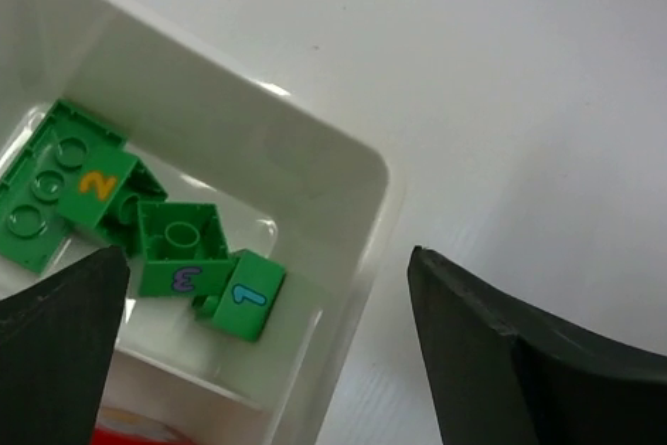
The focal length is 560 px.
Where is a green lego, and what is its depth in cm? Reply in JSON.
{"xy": [19, 221], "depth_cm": 20.6}
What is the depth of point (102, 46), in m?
0.175
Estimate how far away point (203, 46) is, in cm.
16.6
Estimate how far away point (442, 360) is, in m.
0.119
